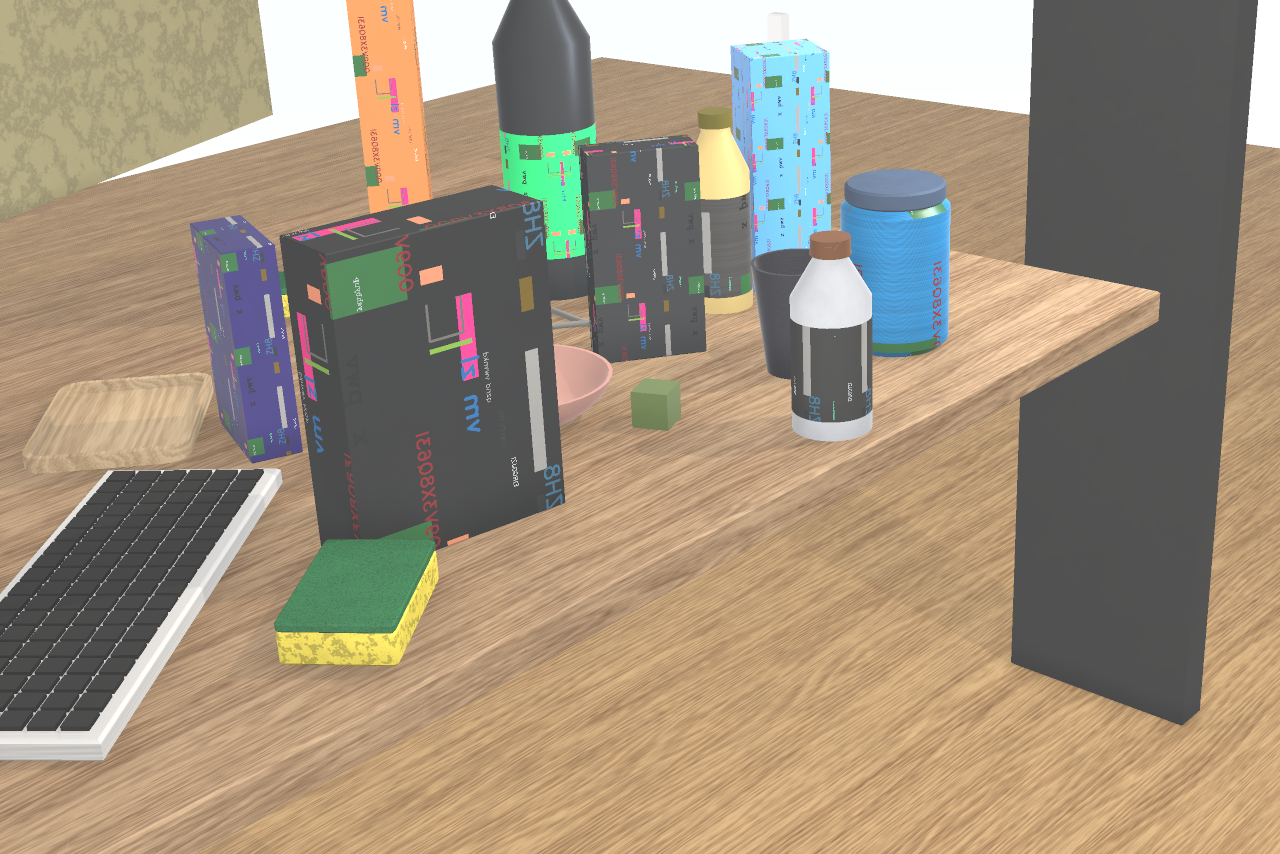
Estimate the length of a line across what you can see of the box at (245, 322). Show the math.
Physical span ~ 18.3 cm
Edge pixels: (229, 217), (266, 459)
Span in the image = sqrt((266 - 229)**2 + (459 - 217)**2) = 245 px
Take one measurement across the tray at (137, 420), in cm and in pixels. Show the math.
Physical span ~ 13.1 cm
Edge pixels: (35, 429), (204, 415)
Span in the image = sqrt((204 - 35)**2 + (429 - 415)**2) = 170 px
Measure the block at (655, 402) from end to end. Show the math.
Physical span ~ 3.8 cm
Edge pixels: (655, 379), (655, 429)
Span in the image = 429 - 379 = 50 px
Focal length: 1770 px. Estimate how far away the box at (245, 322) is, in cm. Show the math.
Depth = focal length * physical span / span in the image = 1770 * 18.3 / 245 = 132.2 cm
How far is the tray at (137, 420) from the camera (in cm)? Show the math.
Depth = focal length * physical span / span in the image = 1770 * 13.1 / 170 = 136.4 cm
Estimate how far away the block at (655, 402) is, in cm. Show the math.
Depth = focal length * physical span / span in the image = 1770 * 3.8 / 50 = 134.5 cm
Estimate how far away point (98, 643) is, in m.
1.043
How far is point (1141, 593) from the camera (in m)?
2.596
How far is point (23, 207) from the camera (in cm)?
570.2
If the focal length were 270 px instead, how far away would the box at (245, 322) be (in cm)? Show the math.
Depth = focal length * physical span / span in the image = 270 * 18.3 / 245 = 20.2 cm
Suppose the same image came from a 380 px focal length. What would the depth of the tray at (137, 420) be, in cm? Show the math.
Depth = focal length * physical span / span in the image = 380 * 13.1 / 170 = 29.3 cm
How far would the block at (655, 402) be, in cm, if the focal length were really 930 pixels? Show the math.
Depth = focal length * physical span / span in the image = 930 * 3.8 / 50 = 70.7 cm
